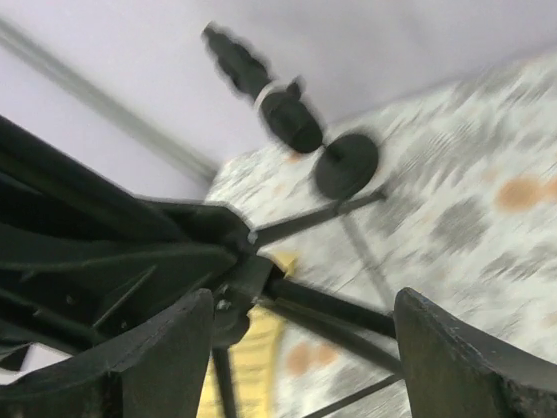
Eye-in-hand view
which object is closer to the fingertips, the black microphone at column 263, row 80 or the music rack at column 240, row 283? just the name please.
music rack
Which should be considered closer to the gripper's fingertips, the yellow sheet-music page at column 256, row 365 or the flowered cloth at column 518, row 250?
flowered cloth
